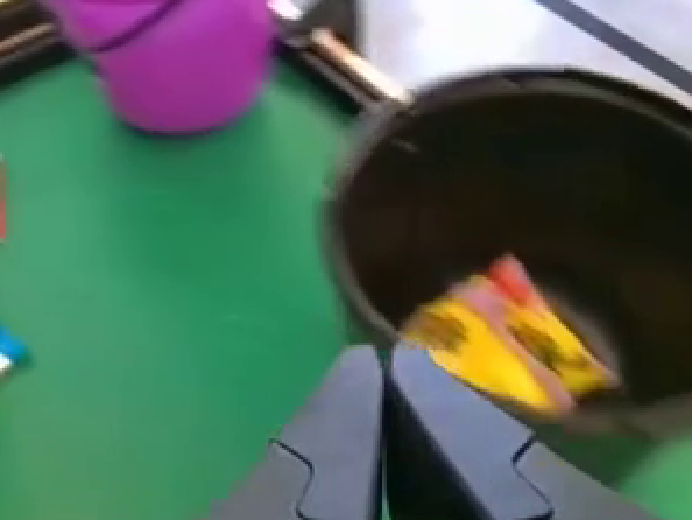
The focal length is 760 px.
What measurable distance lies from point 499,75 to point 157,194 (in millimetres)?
233

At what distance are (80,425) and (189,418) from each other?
55 mm

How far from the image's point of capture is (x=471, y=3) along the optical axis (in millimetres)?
2101

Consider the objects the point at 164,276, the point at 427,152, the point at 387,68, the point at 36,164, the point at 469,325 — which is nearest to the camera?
the point at 427,152

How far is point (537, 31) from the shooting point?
2.013 metres

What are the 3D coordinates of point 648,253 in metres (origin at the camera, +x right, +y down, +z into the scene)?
(0.144, -0.003, 0.366)

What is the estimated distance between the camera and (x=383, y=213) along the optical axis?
13.85 inches

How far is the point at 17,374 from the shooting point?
392 millimetres

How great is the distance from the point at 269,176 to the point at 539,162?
0.180m

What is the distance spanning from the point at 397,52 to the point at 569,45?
0.449m

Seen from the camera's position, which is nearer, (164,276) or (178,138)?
(164,276)

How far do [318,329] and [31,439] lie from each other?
0.156 meters

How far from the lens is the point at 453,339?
0.384 metres

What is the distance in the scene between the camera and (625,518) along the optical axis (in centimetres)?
6.1

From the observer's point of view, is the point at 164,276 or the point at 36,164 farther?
the point at 36,164

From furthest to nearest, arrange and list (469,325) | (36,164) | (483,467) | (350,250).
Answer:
(36,164) > (469,325) > (350,250) > (483,467)

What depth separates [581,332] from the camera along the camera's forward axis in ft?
1.323

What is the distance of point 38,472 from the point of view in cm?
36.0

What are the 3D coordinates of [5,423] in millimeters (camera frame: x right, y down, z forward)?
(-172, 82, 374)

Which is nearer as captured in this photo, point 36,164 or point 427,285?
point 427,285

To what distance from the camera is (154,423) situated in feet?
1.236

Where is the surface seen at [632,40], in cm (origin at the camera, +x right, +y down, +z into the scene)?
(74.8, -57.3, 199.0)

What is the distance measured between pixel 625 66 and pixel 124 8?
1.778m
